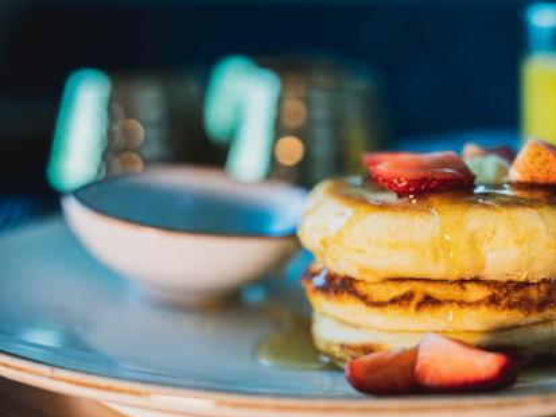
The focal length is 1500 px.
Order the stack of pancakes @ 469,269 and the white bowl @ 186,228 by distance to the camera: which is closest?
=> stack of pancakes
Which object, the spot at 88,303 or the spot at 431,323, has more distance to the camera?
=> spot at 88,303
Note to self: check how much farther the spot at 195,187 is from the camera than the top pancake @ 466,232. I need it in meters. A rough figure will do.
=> 0.16
